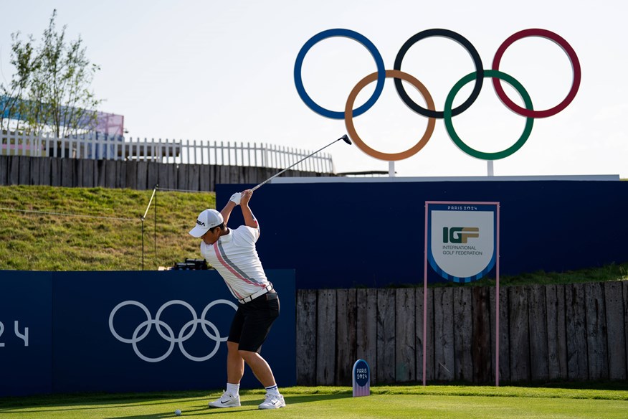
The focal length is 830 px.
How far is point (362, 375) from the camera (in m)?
8.508
